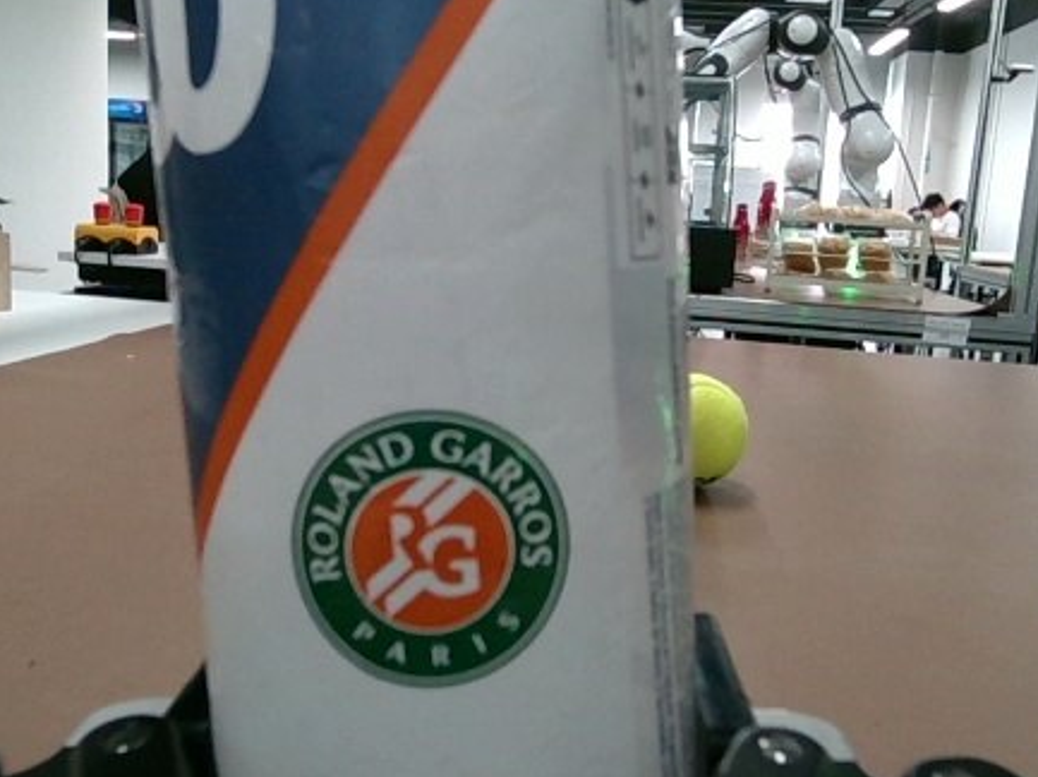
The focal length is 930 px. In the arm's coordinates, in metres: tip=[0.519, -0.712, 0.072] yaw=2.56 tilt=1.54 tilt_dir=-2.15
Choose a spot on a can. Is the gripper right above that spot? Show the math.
Can: pixel (425, 298)
Where the gripper would land: below the image
Offset right in the image: about -0.005 m
Offset up in the image: about -0.064 m (as if seen from straight overhead; perspective puts the point's pixel above the landing spot)
Image right, in the arm's axes = (cos(yaw), sin(yaw)) = (cos(2.56), sin(2.56)) = (-0.836, 0.549)
Image up, in the arm's axes = (-sin(yaw), cos(yaw)) = (-0.549, -0.836)
Move = offset right * image right + offset up * image up = -0.005 * (-0.836, 0.549) + (-0.064) * (-0.549, -0.836) = (0.039, 0.051) m
New position = tip + move = (0.519, -0.712) + (0.039, 0.051) = (0.558, -0.661) m
Distance to move = sqrt(0.039^2 + 0.051^2) = 0.064 m
Lined up (within 0.02 m)? 0.064 >= 0.02, so no
